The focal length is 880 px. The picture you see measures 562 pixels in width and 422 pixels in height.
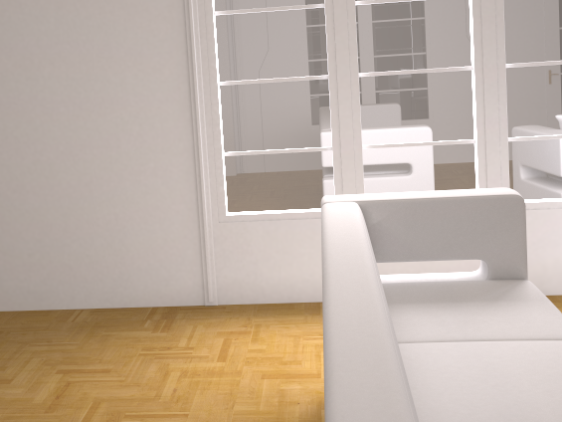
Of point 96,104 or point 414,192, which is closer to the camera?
point 414,192

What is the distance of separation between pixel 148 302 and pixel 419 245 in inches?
85.0

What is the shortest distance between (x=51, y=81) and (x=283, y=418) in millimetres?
2511

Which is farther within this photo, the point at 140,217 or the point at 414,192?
the point at 140,217

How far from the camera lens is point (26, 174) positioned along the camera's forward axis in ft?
16.9

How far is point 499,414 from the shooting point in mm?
2335

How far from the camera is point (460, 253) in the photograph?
362 centimetres

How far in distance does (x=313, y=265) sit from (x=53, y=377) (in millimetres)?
1680

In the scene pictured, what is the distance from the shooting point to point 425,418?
91.7 inches

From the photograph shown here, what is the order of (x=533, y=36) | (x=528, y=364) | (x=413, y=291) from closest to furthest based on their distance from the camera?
(x=528, y=364), (x=413, y=291), (x=533, y=36)

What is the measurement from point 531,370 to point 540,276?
2.63 meters

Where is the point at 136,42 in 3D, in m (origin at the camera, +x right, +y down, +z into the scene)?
(-0.83, -0.97, 4.98)

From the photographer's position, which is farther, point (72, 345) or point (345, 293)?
point (72, 345)

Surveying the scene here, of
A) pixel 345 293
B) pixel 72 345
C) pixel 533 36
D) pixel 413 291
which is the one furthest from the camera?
pixel 533 36

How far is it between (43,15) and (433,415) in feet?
11.7

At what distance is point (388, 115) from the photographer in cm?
505

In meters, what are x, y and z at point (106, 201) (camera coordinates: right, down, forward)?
(-1.03, -0.05, 5.16)

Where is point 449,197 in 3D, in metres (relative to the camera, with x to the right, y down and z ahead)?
(0.67, -0.06, 3.59)

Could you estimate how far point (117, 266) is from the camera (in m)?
5.23

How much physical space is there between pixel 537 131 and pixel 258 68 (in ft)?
5.25

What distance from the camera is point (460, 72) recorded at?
16.4 ft

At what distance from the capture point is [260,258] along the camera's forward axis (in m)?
5.19

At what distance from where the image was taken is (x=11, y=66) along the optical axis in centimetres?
503
